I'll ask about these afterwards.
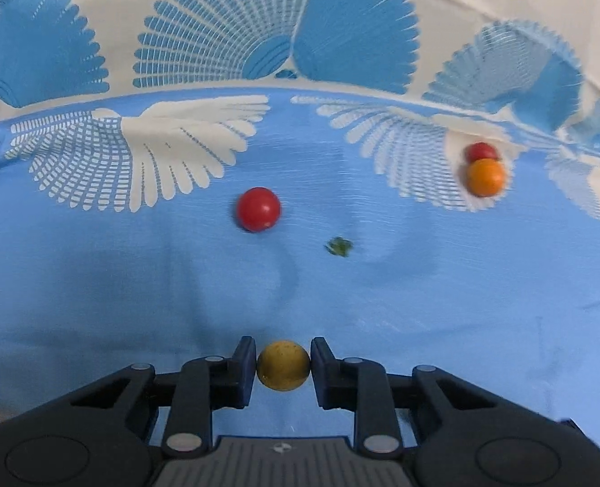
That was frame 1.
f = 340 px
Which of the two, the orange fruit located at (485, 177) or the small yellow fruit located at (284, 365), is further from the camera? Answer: The orange fruit is farther.
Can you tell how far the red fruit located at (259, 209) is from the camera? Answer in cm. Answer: Around 22.7 cm.
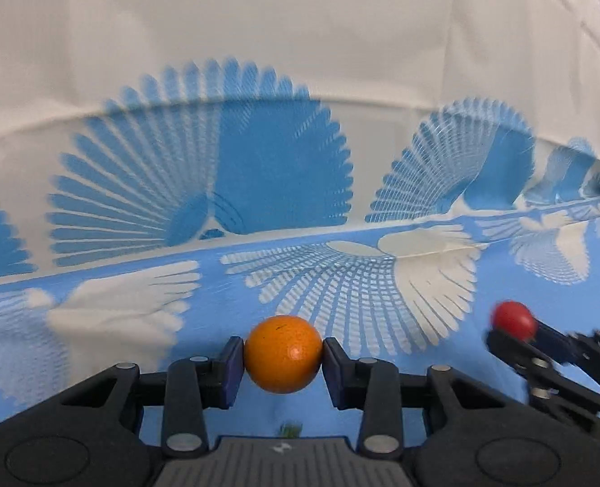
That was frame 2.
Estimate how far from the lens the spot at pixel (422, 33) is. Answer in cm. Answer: It's about 24.5 cm away.
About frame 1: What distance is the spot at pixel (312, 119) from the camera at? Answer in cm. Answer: It's 27.4 cm away.
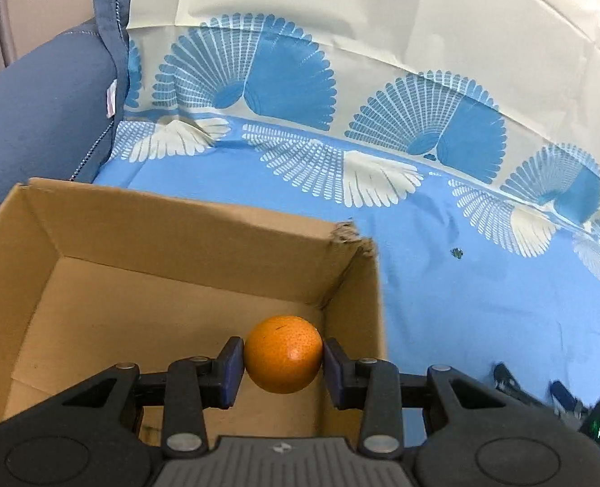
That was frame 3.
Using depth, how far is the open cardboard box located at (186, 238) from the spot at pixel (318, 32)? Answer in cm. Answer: I get 33.1 cm.
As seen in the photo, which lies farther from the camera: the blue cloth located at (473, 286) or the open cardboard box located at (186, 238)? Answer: The blue cloth is deeper.
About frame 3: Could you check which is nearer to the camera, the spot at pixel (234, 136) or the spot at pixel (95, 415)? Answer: Looks like the spot at pixel (95, 415).
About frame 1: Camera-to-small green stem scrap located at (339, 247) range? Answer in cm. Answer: 24.3 cm.
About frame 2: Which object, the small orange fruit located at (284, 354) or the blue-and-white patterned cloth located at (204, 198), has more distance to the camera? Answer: The more distant is the blue-and-white patterned cloth.
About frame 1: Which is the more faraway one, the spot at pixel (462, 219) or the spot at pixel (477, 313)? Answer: The spot at pixel (462, 219) is more distant.
